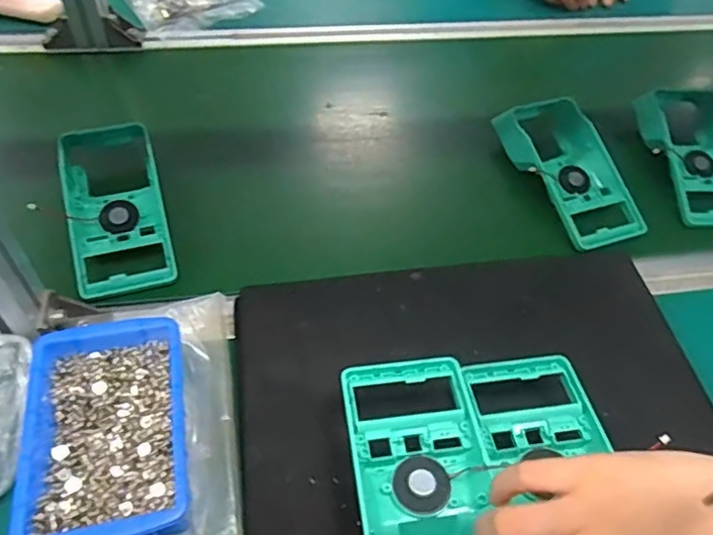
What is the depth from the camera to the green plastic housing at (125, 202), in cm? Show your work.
Edge pixels: (97, 128), (130, 293)
True size parallel to the image plane ~ 15.7 cm
Apparent size = sqrt((130 - 97)**2 + (293 - 128)**2) = 168 px
Focal length ~ 580 px
Distance = focal length * true size / apparent size = 580 * 15.7 / 168 = 54.2 cm
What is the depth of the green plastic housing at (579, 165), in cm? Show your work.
Edge pixels: (530, 103), (606, 245)
True size parallel to the image plane ~ 16.7 cm
Apparent size = sqrt((606 - 530)**2 + (245 - 103)**2) = 161 px
Distance = focal length * true size / apparent size = 580 * 16.7 / 161 = 60.2 cm
